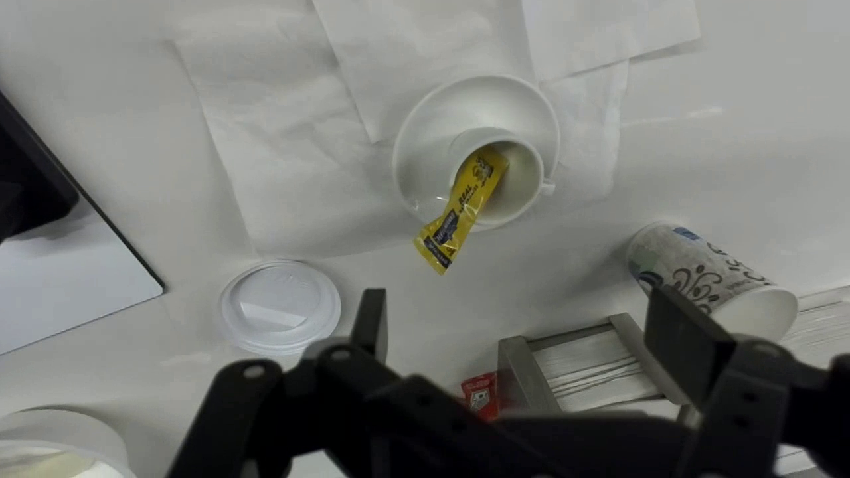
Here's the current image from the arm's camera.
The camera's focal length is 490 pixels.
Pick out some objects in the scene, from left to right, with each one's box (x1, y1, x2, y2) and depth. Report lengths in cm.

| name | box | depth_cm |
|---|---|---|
| white paper napkin | [175, 5, 418, 258] | 33.7 |
| white plastic lid | [221, 260, 341, 355] | 39.3 |
| white paper napkin | [313, 0, 536, 141] | 30.2 |
| white saucer | [392, 76, 560, 224] | 32.7 |
| yellow condiment packet | [414, 146, 508, 276] | 28.8 |
| white ceramic cup | [444, 127, 554, 227] | 32.9 |
| white paper napkin | [522, 0, 701, 81] | 32.0 |
| white paper napkin | [529, 60, 629, 217] | 35.1 |
| patterned paper cup | [627, 223, 798, 341] | 34.0 |

